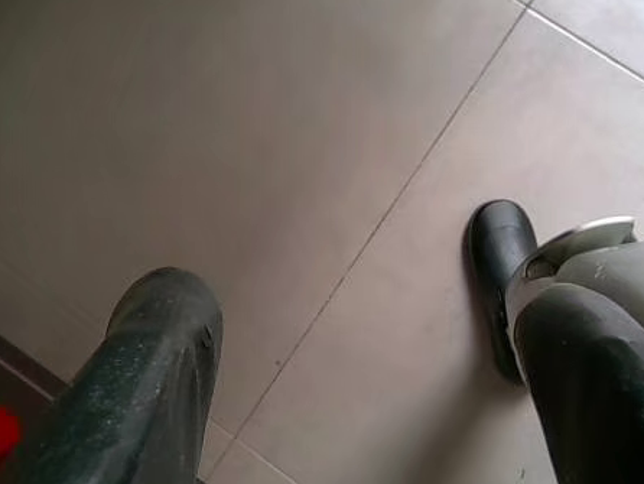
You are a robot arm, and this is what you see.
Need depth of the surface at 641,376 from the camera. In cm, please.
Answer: around 6.6 cm
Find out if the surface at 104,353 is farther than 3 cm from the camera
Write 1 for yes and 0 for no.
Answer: 1
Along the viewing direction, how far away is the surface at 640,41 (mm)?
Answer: around 613 mm
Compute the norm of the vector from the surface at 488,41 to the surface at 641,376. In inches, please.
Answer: around 24.9 in
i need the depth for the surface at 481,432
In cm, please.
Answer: around 65.0 cm
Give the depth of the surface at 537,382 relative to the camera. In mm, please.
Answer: around 95 mm
